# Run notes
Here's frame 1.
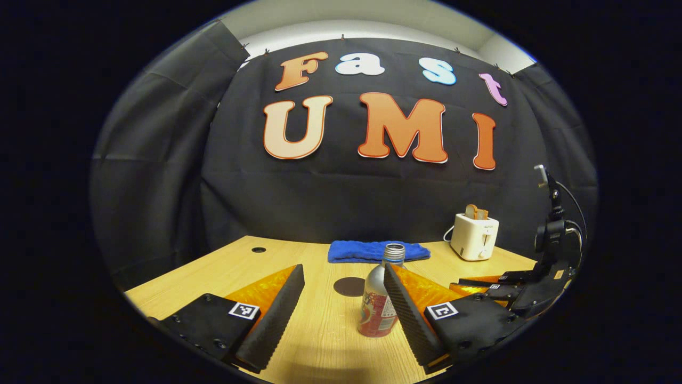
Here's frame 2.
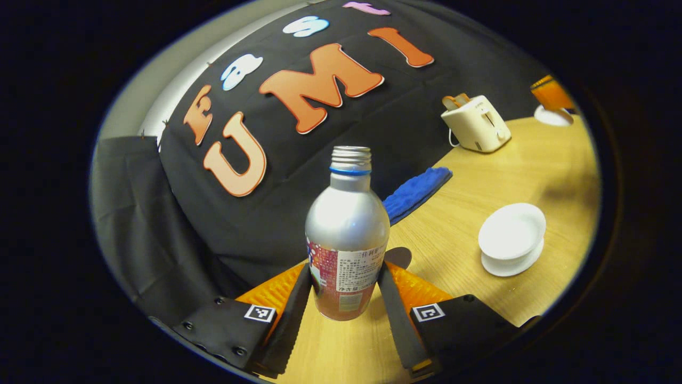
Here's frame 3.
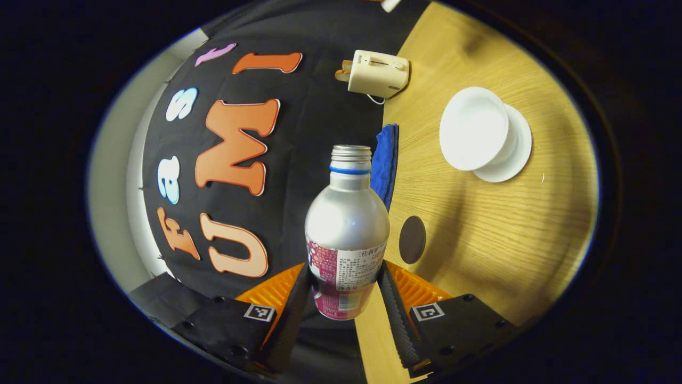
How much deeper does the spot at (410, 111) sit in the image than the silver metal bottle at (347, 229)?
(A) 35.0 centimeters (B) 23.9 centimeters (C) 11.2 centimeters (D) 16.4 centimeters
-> (B)
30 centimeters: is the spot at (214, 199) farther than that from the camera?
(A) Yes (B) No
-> (A)
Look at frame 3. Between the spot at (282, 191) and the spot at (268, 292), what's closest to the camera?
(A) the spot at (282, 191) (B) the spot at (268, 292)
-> (B)
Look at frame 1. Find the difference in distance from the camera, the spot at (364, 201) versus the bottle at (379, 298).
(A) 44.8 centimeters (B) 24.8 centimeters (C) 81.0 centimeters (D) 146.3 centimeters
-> (A)
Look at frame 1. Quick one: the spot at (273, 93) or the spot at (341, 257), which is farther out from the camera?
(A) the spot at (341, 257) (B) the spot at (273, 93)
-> (B)
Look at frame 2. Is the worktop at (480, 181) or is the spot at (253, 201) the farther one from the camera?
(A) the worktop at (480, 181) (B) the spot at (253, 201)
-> (B)
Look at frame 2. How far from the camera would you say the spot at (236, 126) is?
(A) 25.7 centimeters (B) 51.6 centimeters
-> (B)
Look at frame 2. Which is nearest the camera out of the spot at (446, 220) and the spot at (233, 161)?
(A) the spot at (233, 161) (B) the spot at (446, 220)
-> (B)
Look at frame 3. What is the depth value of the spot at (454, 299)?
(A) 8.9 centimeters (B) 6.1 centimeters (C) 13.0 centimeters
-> (B)
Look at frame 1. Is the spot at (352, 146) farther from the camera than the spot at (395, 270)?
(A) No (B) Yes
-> (B)
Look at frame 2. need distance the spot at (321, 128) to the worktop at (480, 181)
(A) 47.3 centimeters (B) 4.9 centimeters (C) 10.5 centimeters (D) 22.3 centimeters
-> (A)
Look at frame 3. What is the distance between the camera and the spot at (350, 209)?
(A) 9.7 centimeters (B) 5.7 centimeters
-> (A)
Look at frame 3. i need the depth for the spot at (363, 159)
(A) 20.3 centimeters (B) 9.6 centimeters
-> (B)
